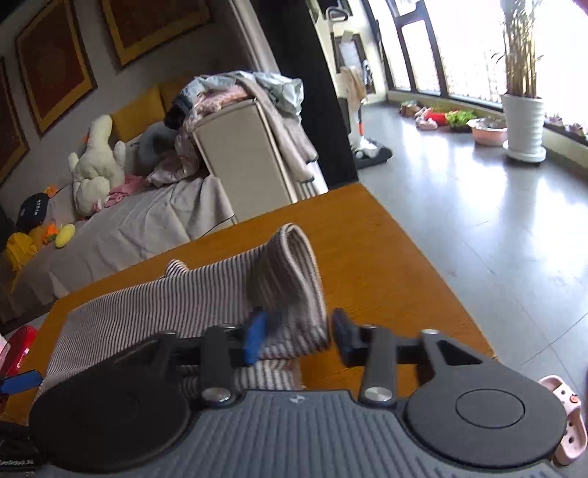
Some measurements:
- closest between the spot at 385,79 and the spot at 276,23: spot at 276,23
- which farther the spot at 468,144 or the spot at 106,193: spot at 468,144
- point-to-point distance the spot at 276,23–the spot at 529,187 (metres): 1.5
